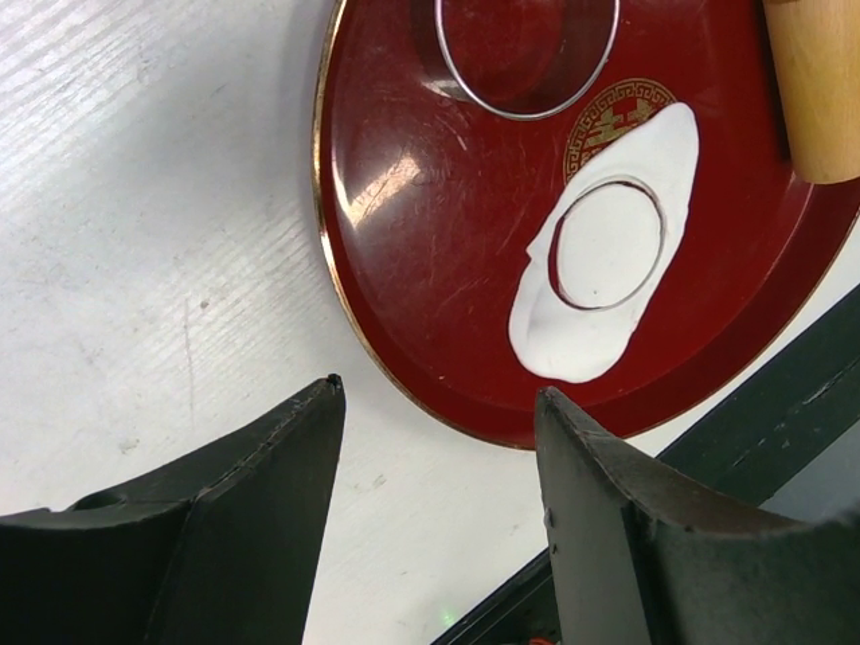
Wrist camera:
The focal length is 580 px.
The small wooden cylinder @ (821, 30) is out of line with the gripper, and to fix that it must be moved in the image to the left.
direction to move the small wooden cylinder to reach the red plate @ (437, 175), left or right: left
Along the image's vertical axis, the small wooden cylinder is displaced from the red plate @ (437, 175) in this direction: up.
